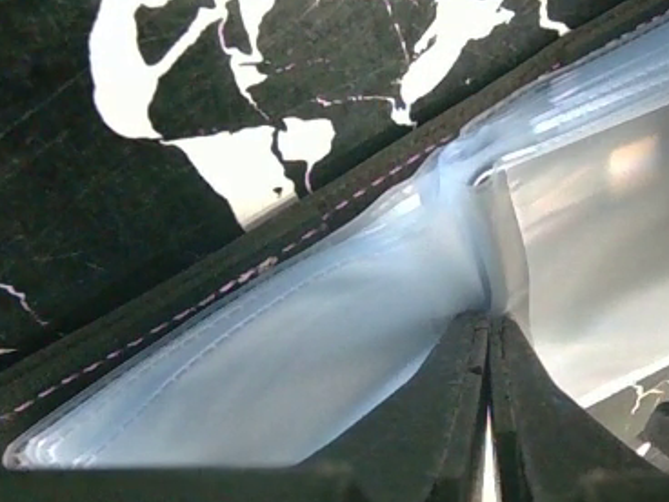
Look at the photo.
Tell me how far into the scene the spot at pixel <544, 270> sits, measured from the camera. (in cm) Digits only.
13.4
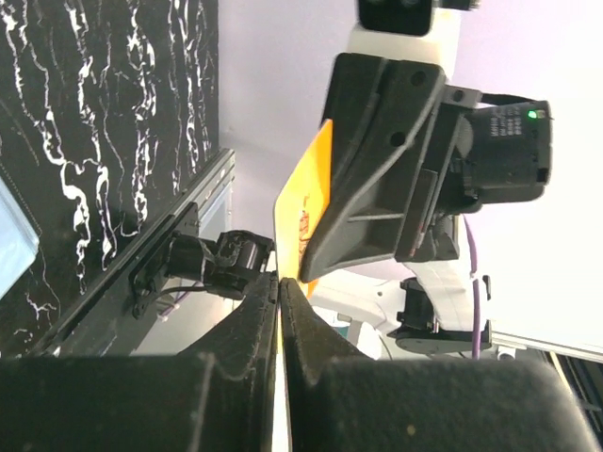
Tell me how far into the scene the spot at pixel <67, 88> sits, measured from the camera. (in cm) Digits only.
32.0
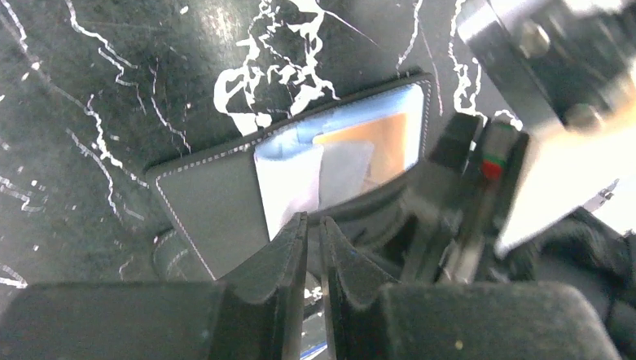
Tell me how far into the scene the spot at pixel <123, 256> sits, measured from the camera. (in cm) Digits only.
18.7
